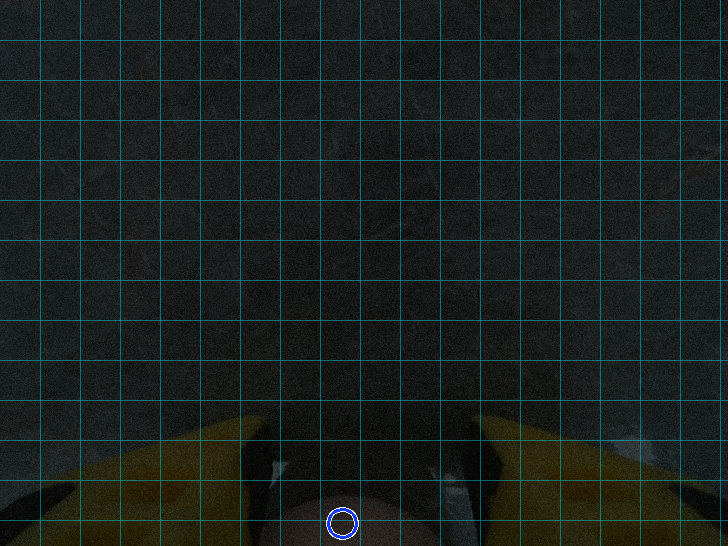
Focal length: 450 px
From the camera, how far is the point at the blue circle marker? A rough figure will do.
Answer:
The depth is 8 cm.
